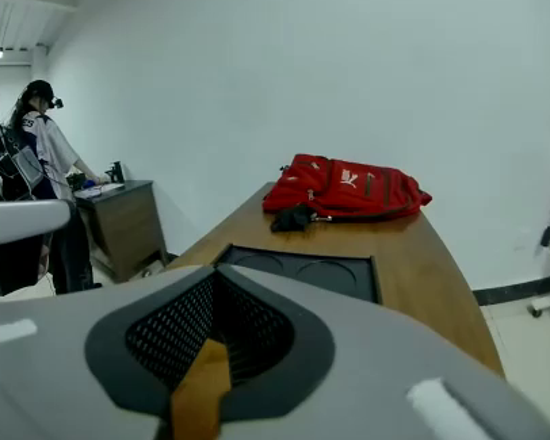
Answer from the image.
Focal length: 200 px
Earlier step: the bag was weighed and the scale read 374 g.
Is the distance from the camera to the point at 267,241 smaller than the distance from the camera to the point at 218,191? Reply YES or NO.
YES
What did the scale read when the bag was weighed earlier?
374 g
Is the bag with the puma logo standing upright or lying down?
It is lying down on the table.
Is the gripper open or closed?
It's hard to tell from this view whether the gripper is open or closed.
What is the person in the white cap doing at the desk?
The person's cap is black, not white, and they are standing with an arm reaching toward the desk.
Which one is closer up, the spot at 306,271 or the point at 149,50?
spot at 306,271
